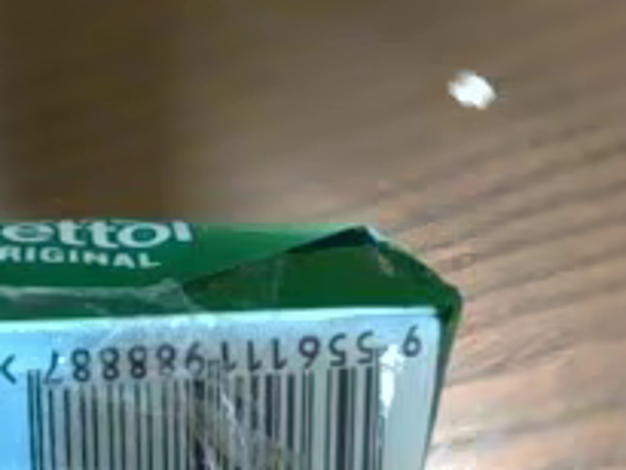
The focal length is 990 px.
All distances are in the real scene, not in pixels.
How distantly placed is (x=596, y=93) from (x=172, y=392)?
112mm

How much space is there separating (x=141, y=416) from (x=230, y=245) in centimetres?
1.8

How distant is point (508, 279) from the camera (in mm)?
166

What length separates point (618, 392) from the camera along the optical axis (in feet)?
0.563

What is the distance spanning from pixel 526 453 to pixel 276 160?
64 mm

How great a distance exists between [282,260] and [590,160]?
0.097m

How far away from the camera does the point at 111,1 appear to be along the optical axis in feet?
0.490

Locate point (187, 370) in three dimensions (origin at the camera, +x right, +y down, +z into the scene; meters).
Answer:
(-0.008, 0.009, 0.067)

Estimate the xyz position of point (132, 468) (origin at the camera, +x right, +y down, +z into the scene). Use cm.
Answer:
(-1.2, 1.6, 6.7)

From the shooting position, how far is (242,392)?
0.224ft

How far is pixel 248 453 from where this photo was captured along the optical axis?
2.72 inches

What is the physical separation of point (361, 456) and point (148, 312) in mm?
19

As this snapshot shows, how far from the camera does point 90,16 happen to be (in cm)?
14.9

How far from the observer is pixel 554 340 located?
0.168m

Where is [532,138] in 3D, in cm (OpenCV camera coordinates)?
(3.1, -1.4, 16.2)

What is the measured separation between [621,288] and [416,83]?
0.150ft

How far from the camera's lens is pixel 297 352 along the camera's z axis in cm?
6.9

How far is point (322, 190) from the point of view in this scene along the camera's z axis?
159 millimetres
